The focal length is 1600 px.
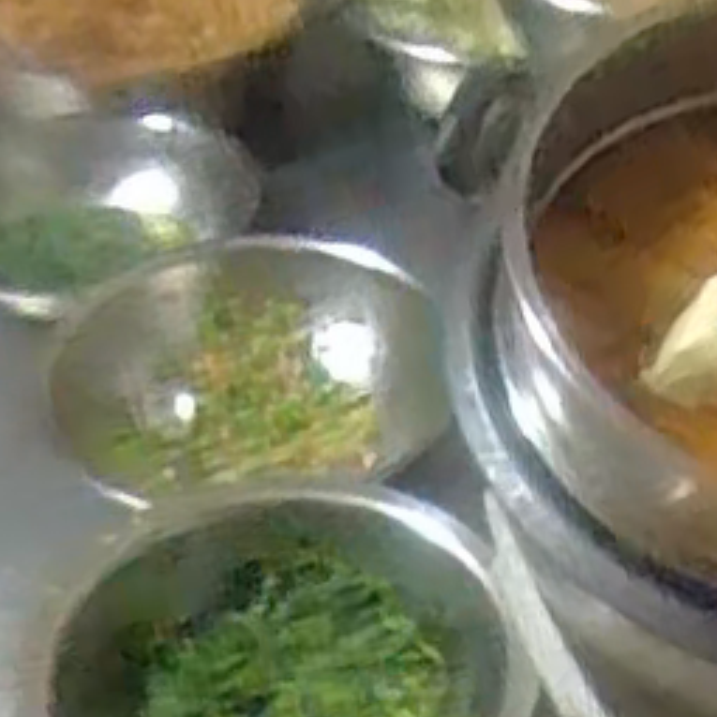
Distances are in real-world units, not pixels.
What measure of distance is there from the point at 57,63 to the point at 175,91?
0.376 feet

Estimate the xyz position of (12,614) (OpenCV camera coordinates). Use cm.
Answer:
(-21.1, 15.6, 96.7)

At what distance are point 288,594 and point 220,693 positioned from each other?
7.2 centimetres

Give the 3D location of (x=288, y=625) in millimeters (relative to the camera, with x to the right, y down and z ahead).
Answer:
(-42, 158, 935)

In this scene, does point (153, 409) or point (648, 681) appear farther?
point (153, 409)

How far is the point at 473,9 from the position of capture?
56.95 inches

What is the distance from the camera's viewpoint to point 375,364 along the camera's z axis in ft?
3.716

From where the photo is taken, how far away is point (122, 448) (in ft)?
3.731

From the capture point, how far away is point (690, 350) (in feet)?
2.398

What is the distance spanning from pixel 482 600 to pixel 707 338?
0.237 m

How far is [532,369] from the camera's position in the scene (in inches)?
32.53

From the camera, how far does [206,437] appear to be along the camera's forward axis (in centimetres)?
111.4

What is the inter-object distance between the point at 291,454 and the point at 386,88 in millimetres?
478

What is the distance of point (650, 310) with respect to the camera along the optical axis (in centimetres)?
79.8

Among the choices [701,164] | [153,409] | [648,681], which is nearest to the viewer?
[648,681]

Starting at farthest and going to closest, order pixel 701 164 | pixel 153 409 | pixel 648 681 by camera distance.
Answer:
pixel 153 409 > pixel 701 164 > pixel 648 681

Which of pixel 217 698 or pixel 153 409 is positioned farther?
pixel 153 409

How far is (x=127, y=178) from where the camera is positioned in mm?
1325

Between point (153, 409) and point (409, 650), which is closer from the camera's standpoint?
point (409, 650)

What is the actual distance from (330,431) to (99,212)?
0.341 meters

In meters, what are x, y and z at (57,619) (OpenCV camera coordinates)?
(-0.180, 0.156, 0.946)

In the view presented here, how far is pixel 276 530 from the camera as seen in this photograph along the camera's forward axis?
0.940 m

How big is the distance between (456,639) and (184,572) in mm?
168
